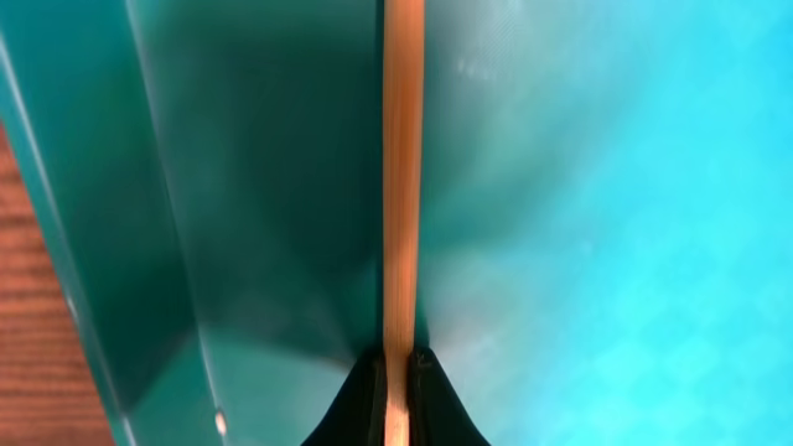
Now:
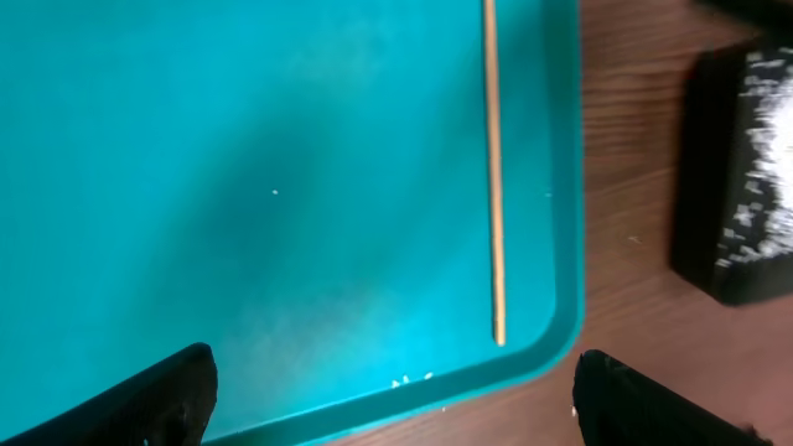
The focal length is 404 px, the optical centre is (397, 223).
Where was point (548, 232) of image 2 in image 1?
out of view
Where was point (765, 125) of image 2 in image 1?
out of view
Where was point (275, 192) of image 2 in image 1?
out of view
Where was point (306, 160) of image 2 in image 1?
out of view
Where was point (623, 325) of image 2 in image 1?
out of view
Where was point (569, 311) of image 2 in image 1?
out of view
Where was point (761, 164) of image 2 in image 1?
out of view
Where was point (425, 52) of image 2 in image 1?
out of view
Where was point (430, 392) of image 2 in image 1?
out of view
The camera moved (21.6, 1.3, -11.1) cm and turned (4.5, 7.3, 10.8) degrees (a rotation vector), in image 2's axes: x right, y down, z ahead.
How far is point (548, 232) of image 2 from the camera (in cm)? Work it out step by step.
Match in image 1: out of view, so can't triangulate
Depth by eye ≈ 28.1 cm
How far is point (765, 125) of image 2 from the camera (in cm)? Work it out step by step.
Match in image 1: out of view, so can't triangulate
Depth by eye ≈ 29.9 cm
